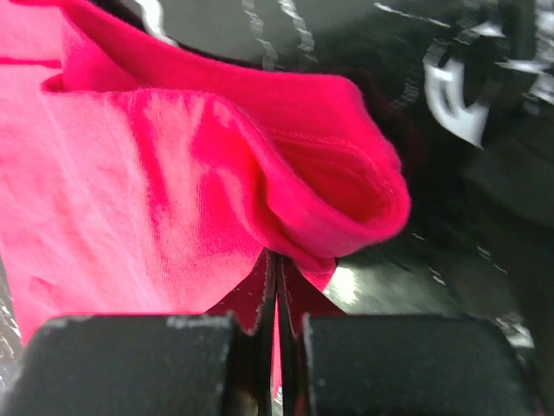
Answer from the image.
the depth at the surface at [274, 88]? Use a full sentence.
The surface at [274, 88] has a depth from the camera of 0.121 meters.
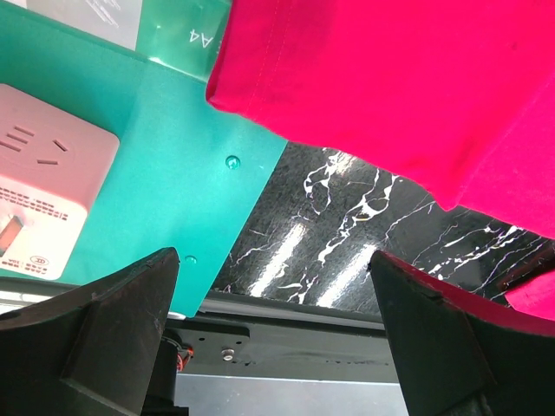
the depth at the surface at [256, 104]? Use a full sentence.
The surface at [256, 104] has a depth from the camera of 0.159 meters.
